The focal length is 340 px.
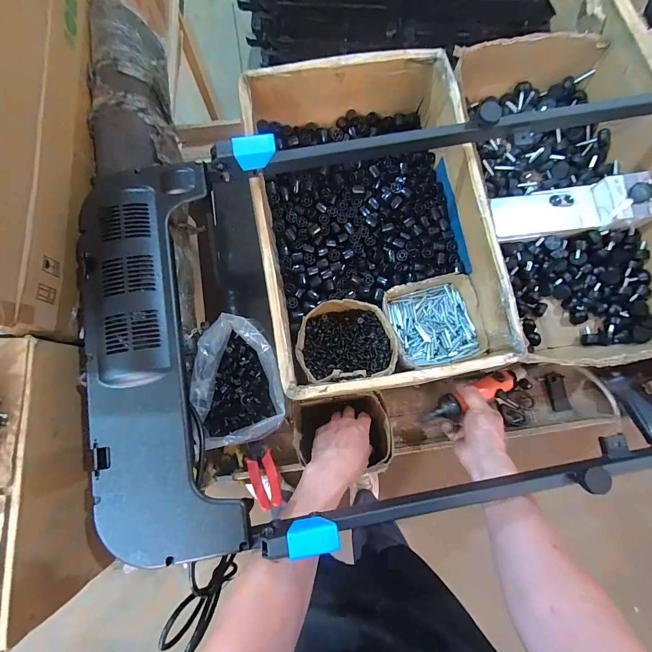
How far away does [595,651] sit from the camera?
0.300 metres

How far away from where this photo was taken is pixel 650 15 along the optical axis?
0.679 metres

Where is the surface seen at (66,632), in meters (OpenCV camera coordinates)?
(-0.914, 1.079, 1.183)

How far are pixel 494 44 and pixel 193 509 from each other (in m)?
0.869

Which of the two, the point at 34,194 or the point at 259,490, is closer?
the point at 34,194

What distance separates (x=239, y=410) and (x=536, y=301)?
57.3 centimetres

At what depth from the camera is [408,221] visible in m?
0.620

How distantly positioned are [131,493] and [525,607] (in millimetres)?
443

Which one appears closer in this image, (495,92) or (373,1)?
(495,92)

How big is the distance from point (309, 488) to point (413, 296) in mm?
368

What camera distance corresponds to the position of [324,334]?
607 millimetres

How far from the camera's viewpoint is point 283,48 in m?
1.272

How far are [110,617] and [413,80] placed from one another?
5.980 ft

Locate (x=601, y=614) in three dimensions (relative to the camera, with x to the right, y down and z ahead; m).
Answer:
(0.265, 0.278, 0.324)

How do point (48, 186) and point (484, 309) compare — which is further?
point (484, 309)

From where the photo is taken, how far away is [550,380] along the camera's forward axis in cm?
66.2

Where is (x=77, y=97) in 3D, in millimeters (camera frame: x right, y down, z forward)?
(-362, -332, 488)

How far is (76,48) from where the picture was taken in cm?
49.8

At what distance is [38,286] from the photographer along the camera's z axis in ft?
1.325

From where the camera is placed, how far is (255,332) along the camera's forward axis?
0.489 meters

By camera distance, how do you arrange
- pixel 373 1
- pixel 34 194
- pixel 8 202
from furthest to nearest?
pixel 373 1 → pixel 34 194 → pixel 8 202

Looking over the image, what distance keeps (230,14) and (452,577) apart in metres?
2.357

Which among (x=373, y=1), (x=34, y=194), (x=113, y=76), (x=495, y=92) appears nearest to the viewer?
(x=34, y=194)
